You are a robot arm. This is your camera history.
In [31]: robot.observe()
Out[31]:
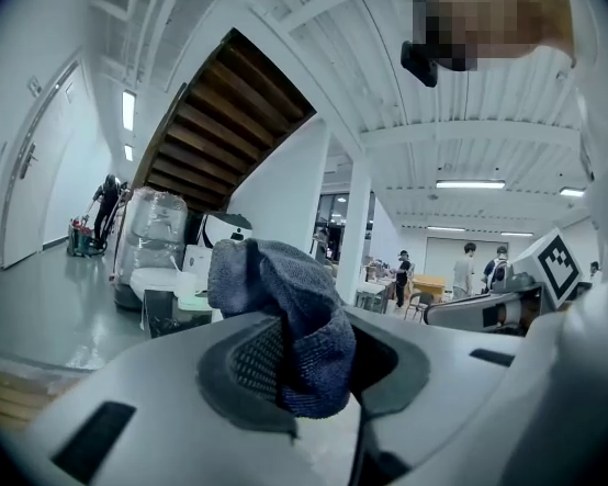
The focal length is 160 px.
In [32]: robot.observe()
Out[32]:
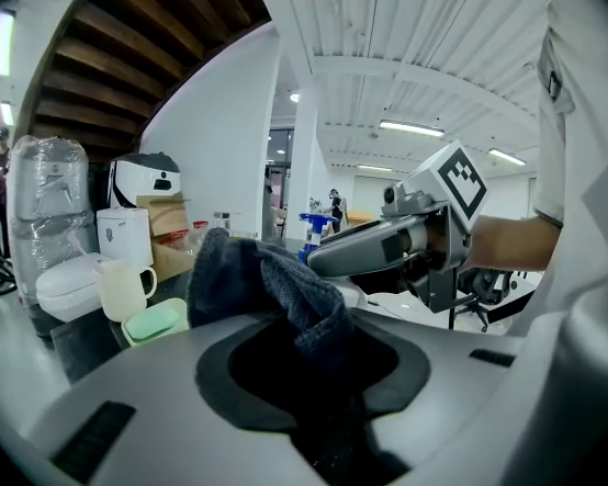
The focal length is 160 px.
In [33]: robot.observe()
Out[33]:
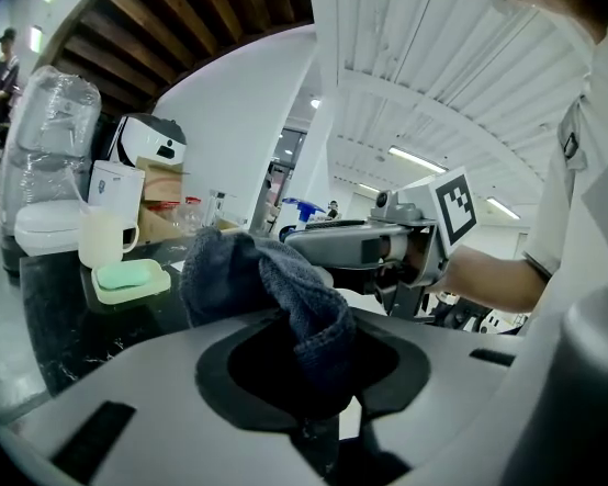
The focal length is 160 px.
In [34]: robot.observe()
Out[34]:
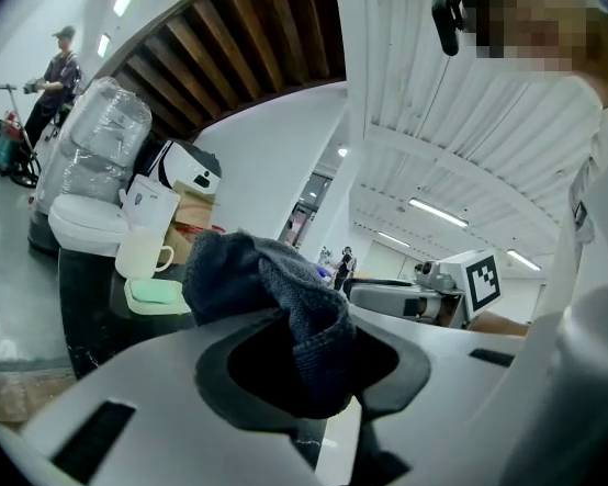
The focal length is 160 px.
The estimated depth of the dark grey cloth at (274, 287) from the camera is 0.09 m.
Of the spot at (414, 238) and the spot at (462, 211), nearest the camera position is the spot at (462, 211).
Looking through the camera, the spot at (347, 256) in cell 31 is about 2.13 m away.
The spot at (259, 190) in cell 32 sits 1.20 m from the camera.
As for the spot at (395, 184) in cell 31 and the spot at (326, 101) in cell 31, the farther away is the spot at (395, 184) in cell 31.
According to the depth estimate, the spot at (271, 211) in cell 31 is 1.88 m from the camera.
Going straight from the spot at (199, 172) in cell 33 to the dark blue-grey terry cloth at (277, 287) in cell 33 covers 1.52 m.
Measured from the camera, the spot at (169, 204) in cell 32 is 0.90 m away.
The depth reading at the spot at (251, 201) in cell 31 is 2.13 m.
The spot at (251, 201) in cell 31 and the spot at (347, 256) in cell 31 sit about 1.47 m from each other.
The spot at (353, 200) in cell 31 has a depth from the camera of 2.20 m.
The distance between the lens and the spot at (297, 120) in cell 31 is 1.68 m.
